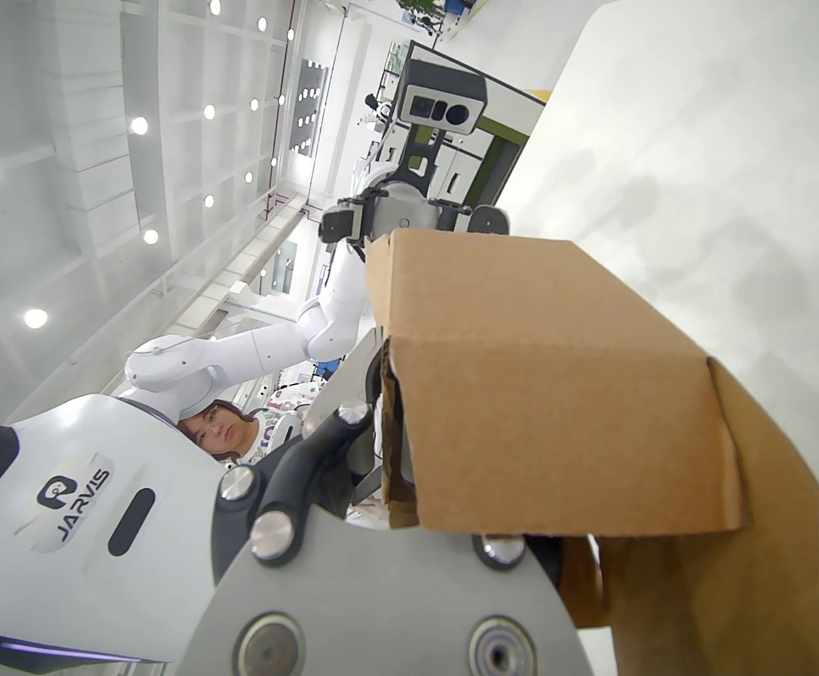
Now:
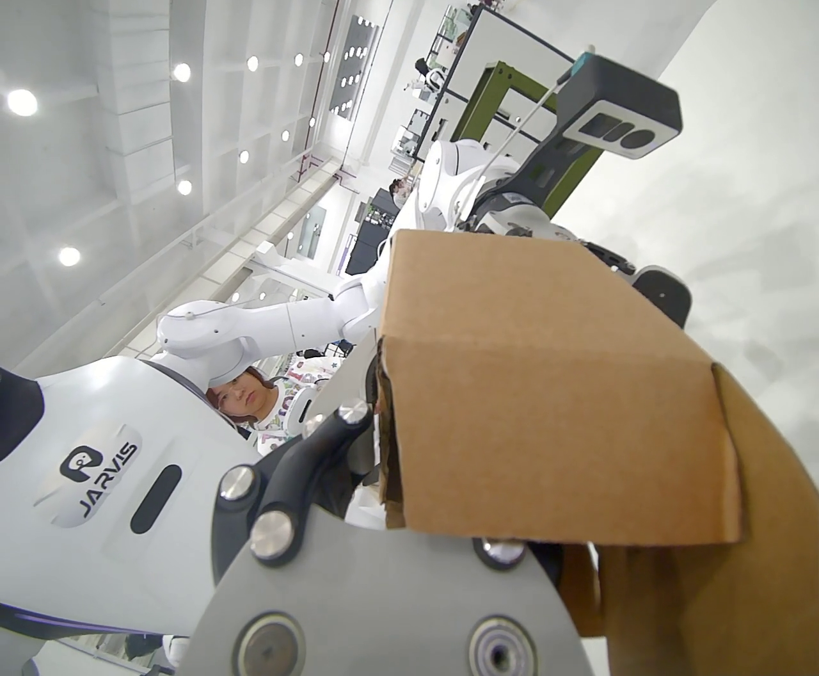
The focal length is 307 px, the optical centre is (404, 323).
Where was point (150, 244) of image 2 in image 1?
[119, 296]
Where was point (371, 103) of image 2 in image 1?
[329, 139]
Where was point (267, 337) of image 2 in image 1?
[235, 363]
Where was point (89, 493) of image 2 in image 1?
[66, 518]
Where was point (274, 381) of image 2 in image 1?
[253, 414]
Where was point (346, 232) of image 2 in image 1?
[319, 263]
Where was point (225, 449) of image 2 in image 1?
[197, 472]
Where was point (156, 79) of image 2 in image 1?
[113, 134]
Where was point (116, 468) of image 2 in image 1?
[90, 494]
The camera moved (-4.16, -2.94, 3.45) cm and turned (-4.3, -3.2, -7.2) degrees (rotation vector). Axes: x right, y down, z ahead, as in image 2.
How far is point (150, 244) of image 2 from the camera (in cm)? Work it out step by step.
Same point in image 1: (119, 296)
Lens distortion: too large to triangulate
Depth by eye ~ 424.4 cm
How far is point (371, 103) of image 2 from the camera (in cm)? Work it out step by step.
Same point in image 1: (329, 139)
Lens distortion: small
Without the rotation = (329, 139) rotated by (4.3, 3.2, 7.2) degrees = (370, 101)
Parallax in y = 101 - 103 = -2 px, too small to triangulate
Depth by eye ~ 597.6 cm
